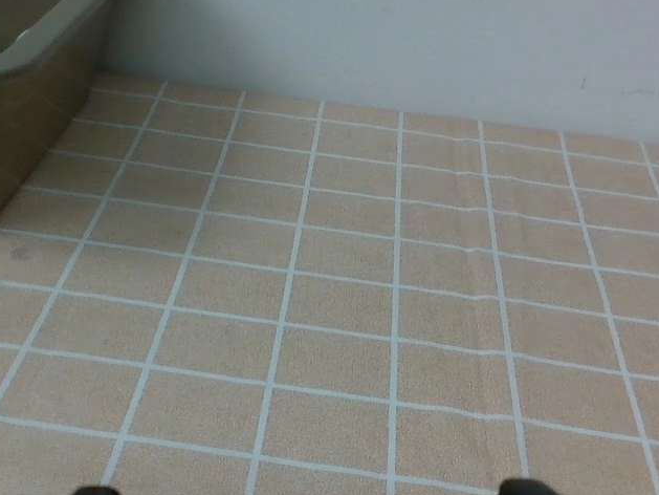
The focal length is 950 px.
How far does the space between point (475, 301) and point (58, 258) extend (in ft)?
0.622

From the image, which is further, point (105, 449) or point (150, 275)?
point (150, 275)

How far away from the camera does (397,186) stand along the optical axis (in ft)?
1.704

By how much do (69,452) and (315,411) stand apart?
0.303 ft

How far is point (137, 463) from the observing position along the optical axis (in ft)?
1.064

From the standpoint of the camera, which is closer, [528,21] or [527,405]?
[527,405]

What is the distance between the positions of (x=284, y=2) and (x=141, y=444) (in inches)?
12.79

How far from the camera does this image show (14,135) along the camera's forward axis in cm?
42.1

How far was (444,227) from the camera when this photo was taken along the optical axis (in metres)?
0.490

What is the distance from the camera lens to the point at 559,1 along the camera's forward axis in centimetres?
56.2

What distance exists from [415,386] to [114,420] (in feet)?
0.391

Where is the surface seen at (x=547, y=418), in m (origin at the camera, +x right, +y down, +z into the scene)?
(0.085, 0.067, 0.372)

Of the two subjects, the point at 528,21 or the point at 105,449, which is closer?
the point at 105,449

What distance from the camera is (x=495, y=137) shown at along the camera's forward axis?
58.6cm

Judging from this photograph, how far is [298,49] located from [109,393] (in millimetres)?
301

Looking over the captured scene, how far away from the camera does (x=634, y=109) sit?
0.594 metres

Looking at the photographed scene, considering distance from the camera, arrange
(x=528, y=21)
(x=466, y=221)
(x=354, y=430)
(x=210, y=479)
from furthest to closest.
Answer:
(x=528, y=21)
(x=466, y=221)
(x=354, y=430)
(x=210, y=479)

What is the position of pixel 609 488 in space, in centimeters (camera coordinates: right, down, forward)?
(10.1, 8.7, 34.4)

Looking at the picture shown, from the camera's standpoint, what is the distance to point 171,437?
33.7 centimetres

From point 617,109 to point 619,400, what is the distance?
260 millimetres

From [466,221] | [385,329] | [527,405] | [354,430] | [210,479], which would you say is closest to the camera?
[210,479]

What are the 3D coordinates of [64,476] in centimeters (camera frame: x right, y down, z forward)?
(-9.0, 7.8, 31.4)

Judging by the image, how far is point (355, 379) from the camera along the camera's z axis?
37.8cm
